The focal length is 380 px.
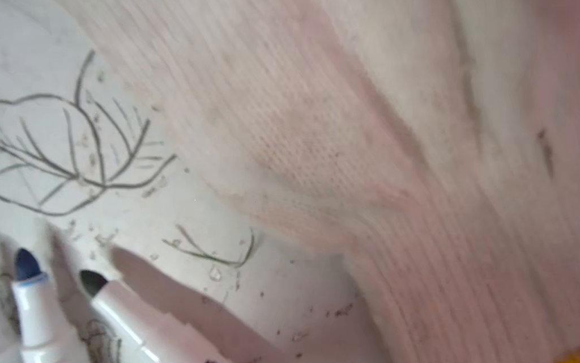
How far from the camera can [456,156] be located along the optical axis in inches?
3.05

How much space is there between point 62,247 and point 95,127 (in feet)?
0.09

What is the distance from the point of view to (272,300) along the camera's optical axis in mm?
91

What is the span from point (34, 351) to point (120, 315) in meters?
0.02

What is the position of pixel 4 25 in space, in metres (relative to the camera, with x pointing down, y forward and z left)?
(-0.031, 0.086, 0.061)

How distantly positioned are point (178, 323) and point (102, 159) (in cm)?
3.9

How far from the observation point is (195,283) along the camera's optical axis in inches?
3.60

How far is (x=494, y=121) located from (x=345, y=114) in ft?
0.10

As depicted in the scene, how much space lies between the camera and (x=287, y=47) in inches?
3.00

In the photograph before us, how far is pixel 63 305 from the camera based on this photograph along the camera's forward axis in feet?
0.31

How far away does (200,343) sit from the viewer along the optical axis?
0.09 meters

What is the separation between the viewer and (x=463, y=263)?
0.08m

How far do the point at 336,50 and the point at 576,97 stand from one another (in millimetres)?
47

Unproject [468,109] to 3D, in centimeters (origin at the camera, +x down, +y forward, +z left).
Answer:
(-1.3, 7.7, -3.5)

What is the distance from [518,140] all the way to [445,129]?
0.047 feet

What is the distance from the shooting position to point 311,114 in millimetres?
77

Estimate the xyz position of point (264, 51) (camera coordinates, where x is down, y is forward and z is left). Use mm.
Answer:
(-23, 77, 5)

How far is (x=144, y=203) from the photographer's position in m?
0.09
